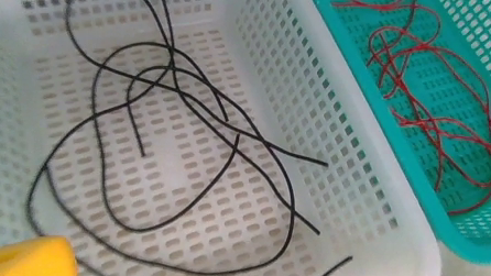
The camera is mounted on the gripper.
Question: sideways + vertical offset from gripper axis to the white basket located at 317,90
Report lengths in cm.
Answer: Move the gripper 2.1 cm right and 7.1 cm down.

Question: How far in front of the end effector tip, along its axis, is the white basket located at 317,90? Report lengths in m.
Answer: About 0.249 m along the axis.

